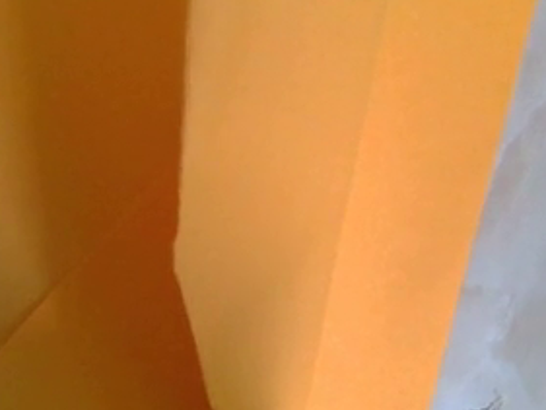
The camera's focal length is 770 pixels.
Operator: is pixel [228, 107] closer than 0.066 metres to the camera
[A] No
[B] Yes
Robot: A
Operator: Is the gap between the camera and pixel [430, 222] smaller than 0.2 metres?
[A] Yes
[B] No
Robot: A
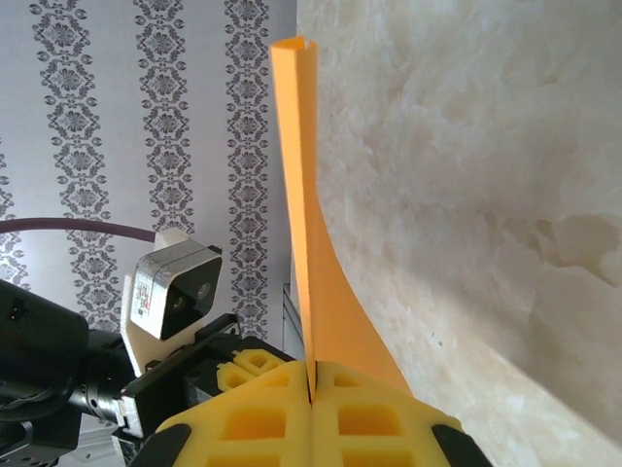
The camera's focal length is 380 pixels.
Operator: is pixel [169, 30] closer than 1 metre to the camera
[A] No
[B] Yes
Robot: B
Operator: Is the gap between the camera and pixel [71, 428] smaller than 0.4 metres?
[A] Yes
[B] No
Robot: A
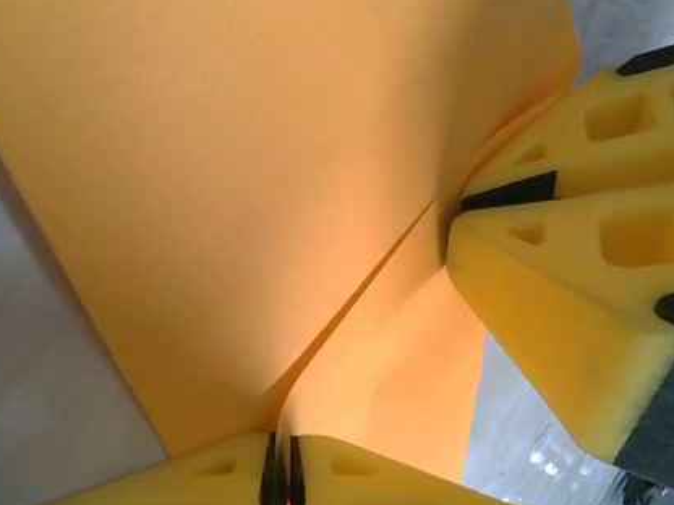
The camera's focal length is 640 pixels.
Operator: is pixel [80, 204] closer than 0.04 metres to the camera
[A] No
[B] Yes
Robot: A
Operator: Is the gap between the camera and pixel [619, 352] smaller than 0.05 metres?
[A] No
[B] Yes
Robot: A
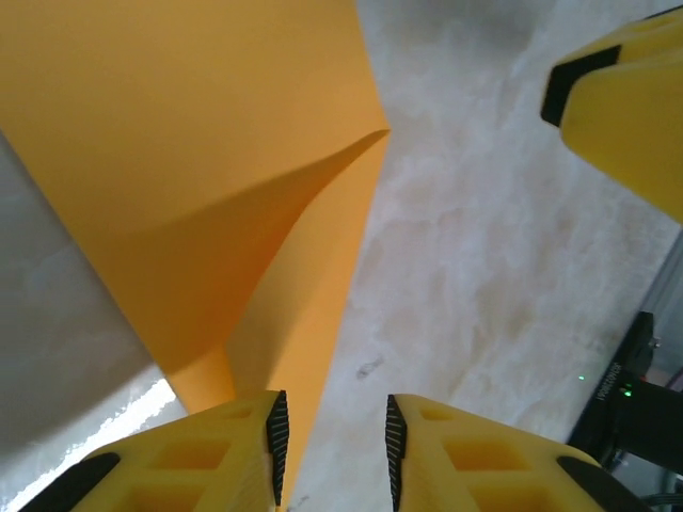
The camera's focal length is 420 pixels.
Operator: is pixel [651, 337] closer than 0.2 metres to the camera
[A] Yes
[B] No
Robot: B
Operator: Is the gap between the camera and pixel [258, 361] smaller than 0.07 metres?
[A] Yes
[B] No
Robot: B
